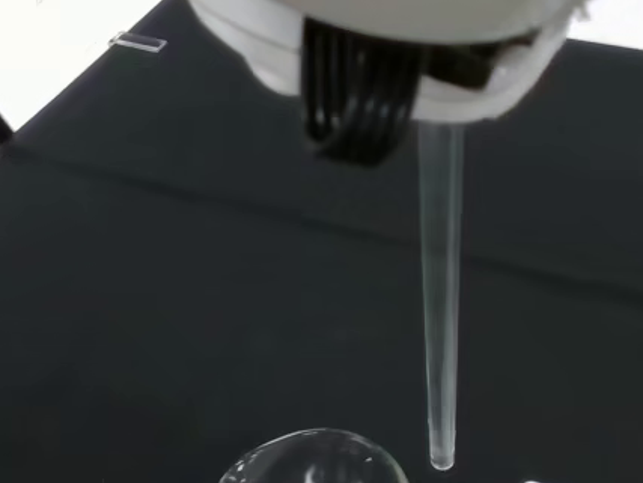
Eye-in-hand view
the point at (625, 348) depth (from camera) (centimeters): 54.4
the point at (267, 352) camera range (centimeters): 53.5
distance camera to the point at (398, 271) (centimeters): 59.3
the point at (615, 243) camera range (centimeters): 61.9
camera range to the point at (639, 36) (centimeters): 91.8
